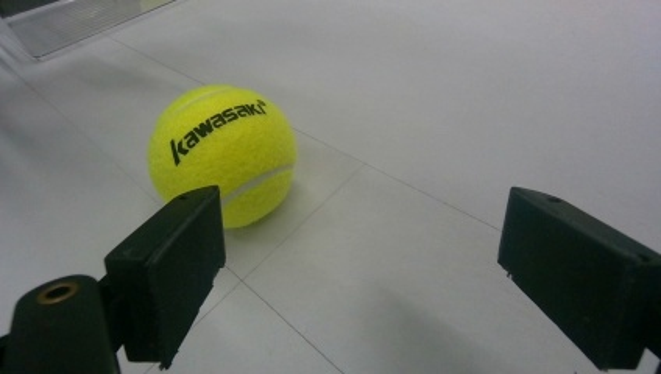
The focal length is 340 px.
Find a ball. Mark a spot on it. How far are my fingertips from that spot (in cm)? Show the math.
Where the fingertips would meet: pixel (356, 206), depth: about 11.2 cm
Ball: pixel (222, 155), depth: about 13.6 cm
Ahead = object depth - fingertip depth = 13.6 - 11.2 = 2.4 cm
Right of the fingertips: about -5.2 cm
Down from the fingertips: about -1.9 cm
Total distance = sqrt(ahead^2 + right^2 + down^2) = sqrt(2.4^2 + (-5.2)^2 + (-1.9)^2) = 6.0 cm
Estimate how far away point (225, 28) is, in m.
0.352
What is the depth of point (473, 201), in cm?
17.2
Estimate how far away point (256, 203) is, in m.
0.152
